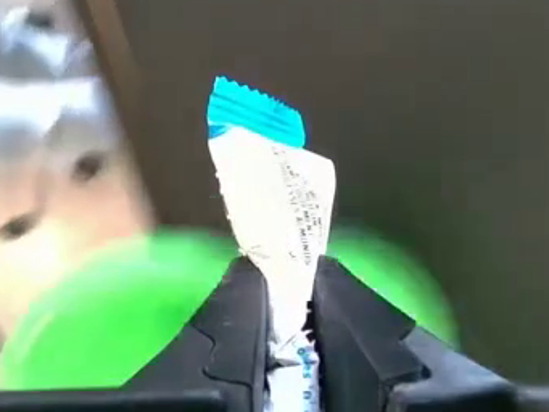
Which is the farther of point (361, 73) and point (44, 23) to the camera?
point (44, 23)

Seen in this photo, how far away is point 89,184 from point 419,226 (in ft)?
4.204

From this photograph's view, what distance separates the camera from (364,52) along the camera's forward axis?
0.231 m

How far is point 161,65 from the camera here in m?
0.272

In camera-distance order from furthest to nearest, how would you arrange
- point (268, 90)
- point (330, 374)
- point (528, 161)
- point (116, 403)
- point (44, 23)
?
point (44, 23) > point (268, 90) > point (528, 161) > point (330, 374) > point (116, 403)

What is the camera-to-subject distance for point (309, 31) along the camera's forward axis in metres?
0.238

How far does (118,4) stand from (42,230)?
1.376 meters

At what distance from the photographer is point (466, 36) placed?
215mm

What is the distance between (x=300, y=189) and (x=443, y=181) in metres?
0.146

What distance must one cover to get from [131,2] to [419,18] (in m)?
0.148

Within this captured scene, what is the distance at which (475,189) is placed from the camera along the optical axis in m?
0.229

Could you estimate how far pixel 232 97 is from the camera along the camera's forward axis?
11.1 centimetres

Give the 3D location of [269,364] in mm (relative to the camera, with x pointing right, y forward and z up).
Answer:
(-1, 89, -27)

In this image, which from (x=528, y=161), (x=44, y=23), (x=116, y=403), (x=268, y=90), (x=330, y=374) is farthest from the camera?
(x=44, y=23)

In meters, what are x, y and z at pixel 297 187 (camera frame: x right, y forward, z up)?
(0.004, 0.104, 0.004)

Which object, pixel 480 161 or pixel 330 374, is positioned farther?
pixel 480 161

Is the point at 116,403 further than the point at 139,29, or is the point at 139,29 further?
the point at 139,29

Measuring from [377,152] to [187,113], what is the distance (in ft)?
0.332

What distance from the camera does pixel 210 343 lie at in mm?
69

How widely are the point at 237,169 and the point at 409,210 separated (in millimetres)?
154

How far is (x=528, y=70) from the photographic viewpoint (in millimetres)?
209

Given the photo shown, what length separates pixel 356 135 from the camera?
9.55 inches

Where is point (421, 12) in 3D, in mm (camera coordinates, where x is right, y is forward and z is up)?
(61, 218, 81)
